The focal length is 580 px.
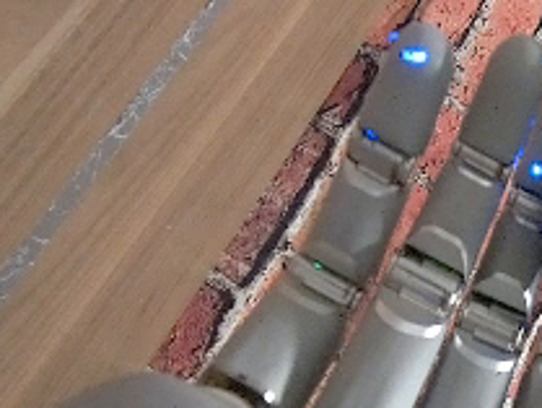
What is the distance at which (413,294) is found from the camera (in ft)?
0.35

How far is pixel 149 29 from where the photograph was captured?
1.180 feet

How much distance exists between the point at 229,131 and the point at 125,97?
142mm

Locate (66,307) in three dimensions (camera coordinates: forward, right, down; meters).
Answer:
(0.417, -0.117, 0.062)

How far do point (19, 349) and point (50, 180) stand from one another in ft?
0.34

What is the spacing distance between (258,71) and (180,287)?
189 mm

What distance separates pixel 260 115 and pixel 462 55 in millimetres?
267

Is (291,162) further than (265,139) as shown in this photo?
Yes

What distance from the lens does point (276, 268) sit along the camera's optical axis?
61.6 cm

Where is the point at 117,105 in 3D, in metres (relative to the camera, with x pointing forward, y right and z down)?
(0.366, -0.072, -0.044)

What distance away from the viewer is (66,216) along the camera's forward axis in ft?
1.23

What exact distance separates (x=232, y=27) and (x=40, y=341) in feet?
0.70

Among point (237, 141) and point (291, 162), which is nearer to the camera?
point (237, 141)

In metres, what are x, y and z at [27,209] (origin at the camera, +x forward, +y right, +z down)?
(0.344, -0.108, 0.007)

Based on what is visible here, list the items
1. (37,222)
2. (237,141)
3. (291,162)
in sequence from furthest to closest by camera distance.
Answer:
(291,162) > (237,141) > (37,222)

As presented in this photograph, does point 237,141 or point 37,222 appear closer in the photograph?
point 37,222

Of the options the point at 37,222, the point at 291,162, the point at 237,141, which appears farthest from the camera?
the point at 291,162

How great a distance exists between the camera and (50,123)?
0.33m

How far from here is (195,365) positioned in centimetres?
58.9

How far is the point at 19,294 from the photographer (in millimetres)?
371

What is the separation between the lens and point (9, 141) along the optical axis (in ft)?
1.03

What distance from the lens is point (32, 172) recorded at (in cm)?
33.6

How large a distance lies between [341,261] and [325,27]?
48.8 centimetres
